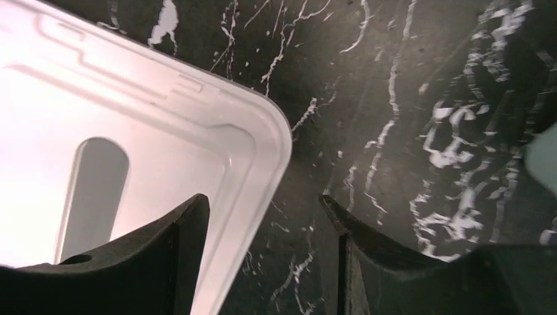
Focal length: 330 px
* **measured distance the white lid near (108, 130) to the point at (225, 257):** 116 mm
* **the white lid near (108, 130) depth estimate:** 203 mm
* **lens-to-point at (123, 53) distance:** 189 mm
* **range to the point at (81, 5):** 193 mm
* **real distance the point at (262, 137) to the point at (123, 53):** 94 mm
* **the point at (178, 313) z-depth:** 101 mm
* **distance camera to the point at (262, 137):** 201 mm
